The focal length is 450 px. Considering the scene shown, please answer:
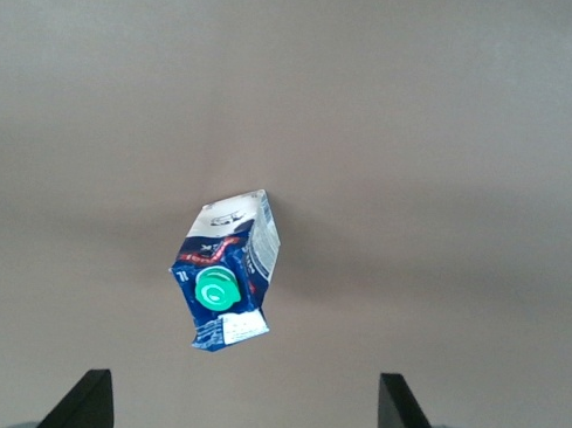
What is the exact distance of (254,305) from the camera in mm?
342

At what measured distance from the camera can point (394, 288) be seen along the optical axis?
546 millimetres

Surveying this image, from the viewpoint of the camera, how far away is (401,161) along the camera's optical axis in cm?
50.2

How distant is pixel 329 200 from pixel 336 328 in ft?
0.541

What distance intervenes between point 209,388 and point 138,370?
0.097 m

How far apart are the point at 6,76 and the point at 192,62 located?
0.205 metres

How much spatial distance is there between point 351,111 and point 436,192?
13.3 cm

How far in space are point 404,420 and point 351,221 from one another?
0.409 meters

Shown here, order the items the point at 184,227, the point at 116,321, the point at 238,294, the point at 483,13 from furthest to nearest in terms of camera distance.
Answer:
the point at 116,321 → the point at 184,227 → the point at 483,13 → the point at 238,294

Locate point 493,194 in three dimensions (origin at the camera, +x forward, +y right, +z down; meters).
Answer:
(0.510, 0.233, -0.022)

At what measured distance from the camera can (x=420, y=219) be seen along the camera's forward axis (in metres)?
0.520

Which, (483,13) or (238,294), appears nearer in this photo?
(238,294)

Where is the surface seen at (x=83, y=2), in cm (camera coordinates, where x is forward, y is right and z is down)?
(46.2, -20.8, -21.8)

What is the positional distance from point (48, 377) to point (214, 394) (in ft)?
0.737

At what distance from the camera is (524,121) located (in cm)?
48.6

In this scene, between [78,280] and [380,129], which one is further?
[78,280]

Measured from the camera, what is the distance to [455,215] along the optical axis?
518mm

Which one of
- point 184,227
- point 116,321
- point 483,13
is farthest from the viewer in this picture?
point 116,321

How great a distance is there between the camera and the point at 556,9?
17.88 inches

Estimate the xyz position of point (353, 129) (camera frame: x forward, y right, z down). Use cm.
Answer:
(49.3, 7.3, -9.2)

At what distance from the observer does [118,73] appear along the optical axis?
1.579 ft

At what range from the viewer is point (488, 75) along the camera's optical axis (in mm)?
474

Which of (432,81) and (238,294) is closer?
(238,294)
